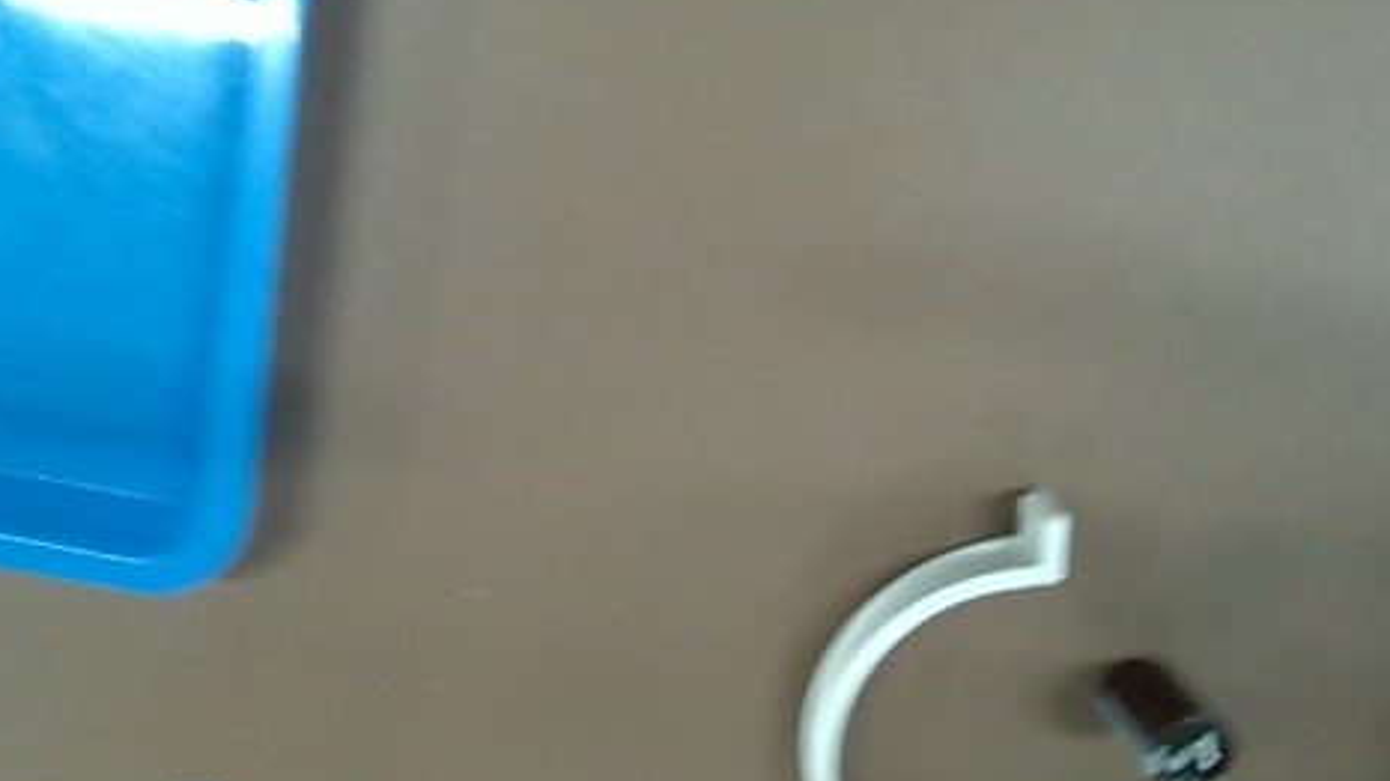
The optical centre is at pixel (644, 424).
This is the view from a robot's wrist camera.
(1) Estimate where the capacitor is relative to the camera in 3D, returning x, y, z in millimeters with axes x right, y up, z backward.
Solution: (182, -109, -389)
